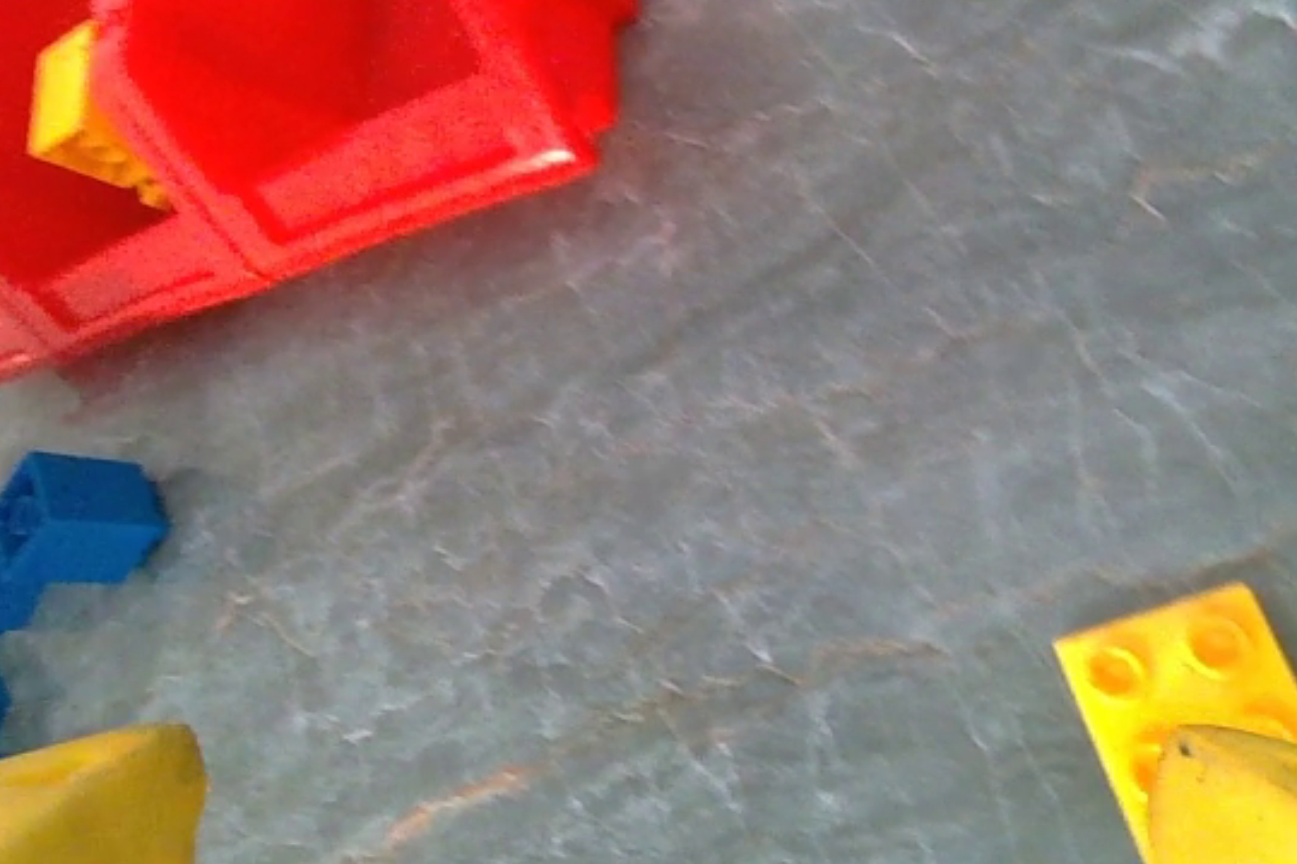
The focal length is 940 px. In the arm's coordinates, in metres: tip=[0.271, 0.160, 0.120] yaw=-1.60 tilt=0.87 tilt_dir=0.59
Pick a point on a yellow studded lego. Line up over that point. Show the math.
Yellow studded lego: pixel (1199, 660)
Spot straight below the gripper: (992, 704)
Gap right in the picture ~ 0.037 m
Gap up in the picture ~ 0.009 m
Picture right, in the arm's axes = (cos(yaw), sin(yaw)) = (cos(-1.60), sin(-1.60)) = (-0.029, -1.000)
Picture up, in the arm's axes = (-sin(yaw), cos(yaw)) = (1.000, -0.029)
Move = gap right * picture right + gap up * picture up = 0.037 * (-0.029, -1.000) + 0.009 * (1.000, -0.029) = (0.008, -0.037) m
Target = tip + move = (0.271, 0.160) + (0.008, -0.037) = (0.279, 0.123) m
Length of the move = sqrt(0.008**2 + (-0.037)**2) = 0.038 m
Lined up already (within 0.02 m)? 0.038 >= 0.02, so no
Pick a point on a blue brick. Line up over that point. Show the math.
Blue brick: pixel (75, 521)
Spot straight below the gripper: (992, 704)
Gap right in the picture ~ -0.283 m
Gap up in the picture ~ 0.049 m
Picture right, in the arm's axes = (cos(yaw), sin(yaw)) = (cos(-1.60), sin(-1.60)) = (-0.029, -1.000)
Picture up, in the arm's axes = (-sin(yaw), cos(yaw)) = (1.000, -0.029)
Move = gap right * picture right + gap up * picture up = -0.283 * (-0.029, -1.000) + 0.049 * (1.000, -0.029) = (0.057, 0.282) m
Target = tip + move = (0.271, 0.160) + (0.057, 0.282) = (0.328, 0.442) m
Length of the move = sqrt(0.057**2 + 0.282**2) = 0.288 m
Lined up already (within 0.02 m)? 0.288 >= 0.02, so no
